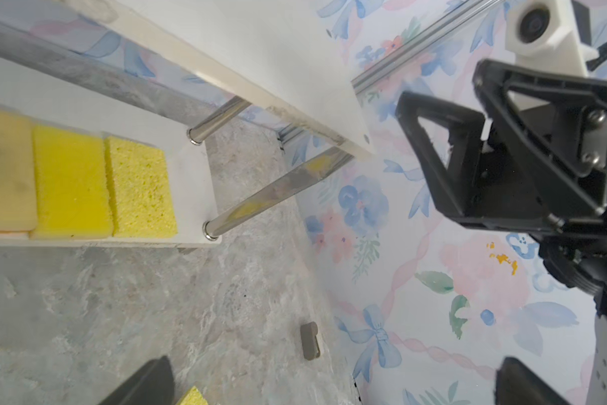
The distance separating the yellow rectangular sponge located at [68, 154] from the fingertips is 0.409 m.
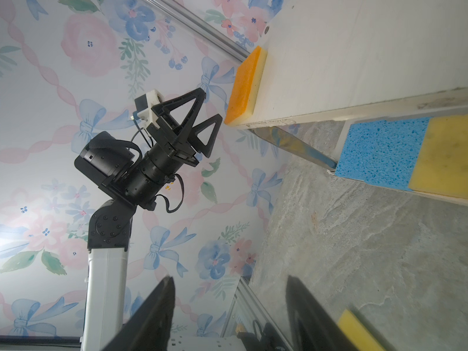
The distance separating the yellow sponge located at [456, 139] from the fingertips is 0.400 m.
